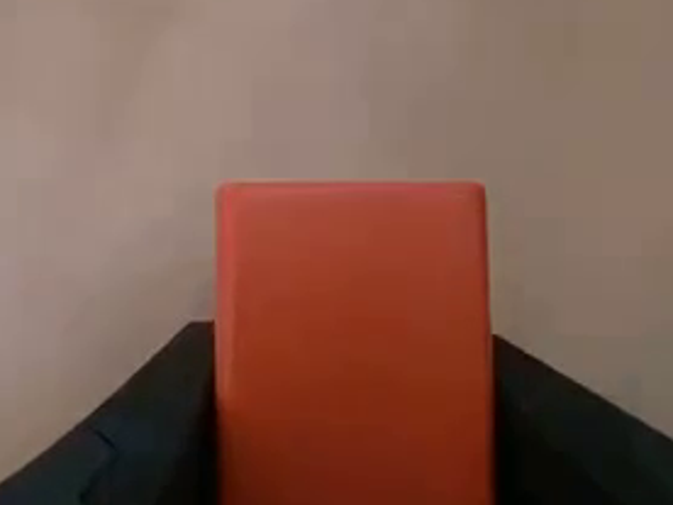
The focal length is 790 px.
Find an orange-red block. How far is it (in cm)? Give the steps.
Pixel: (352, 396)
Opposite edges: (218, 425), (491, 423)
Apparent span = √((491 - 218)² + (425 - 423)²) = 273 px
Real span ≈ 2.7 cm
Depth = focal length × real span / apparent span = 790 × 2.7 / 273 = 7.8 cm
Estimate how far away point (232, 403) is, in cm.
7.9
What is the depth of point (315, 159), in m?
0.14
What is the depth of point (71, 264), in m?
0.13
